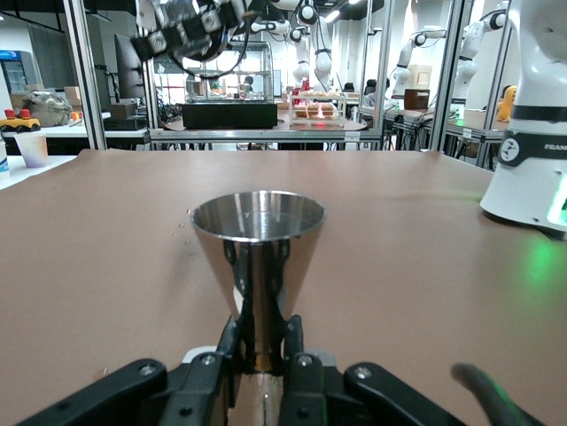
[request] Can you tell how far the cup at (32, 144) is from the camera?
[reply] 94.0 centimeters
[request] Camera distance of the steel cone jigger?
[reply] 13.4 centimeters
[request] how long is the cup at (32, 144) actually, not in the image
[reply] 9.3 centimeters
